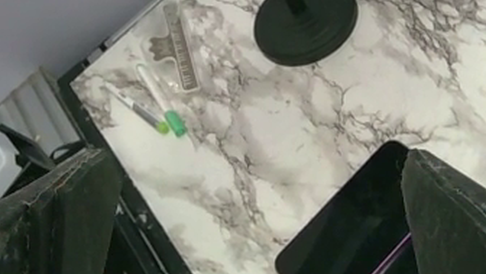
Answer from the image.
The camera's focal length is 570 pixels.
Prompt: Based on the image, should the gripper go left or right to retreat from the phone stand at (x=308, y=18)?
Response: Left

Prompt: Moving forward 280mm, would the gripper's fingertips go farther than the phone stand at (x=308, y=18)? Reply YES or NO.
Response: NO

